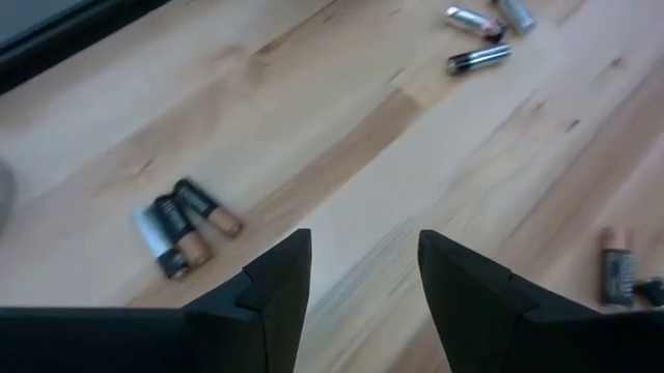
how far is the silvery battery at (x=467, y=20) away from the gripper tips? 250 millimetres.
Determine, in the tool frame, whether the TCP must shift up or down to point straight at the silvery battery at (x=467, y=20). Up.
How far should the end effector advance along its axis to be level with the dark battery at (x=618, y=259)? 78 millimetres.
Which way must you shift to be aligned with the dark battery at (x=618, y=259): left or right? Right.
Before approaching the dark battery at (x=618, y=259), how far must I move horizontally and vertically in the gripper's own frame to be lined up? Right by 161 millimetres and down by 53 millimetres.
